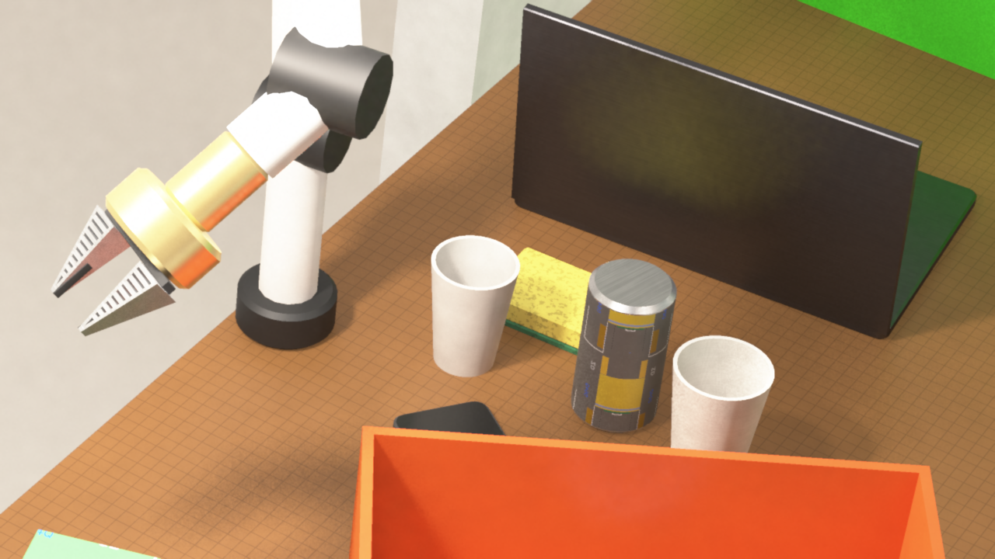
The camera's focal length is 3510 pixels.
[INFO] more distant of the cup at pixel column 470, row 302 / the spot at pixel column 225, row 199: The cup at pixel column 470, row 302.
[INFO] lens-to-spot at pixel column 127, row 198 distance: 2.3 meters.
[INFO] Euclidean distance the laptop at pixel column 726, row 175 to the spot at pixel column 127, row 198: 0.6 meters.
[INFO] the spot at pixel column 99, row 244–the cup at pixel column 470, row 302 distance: 0.4 meters.
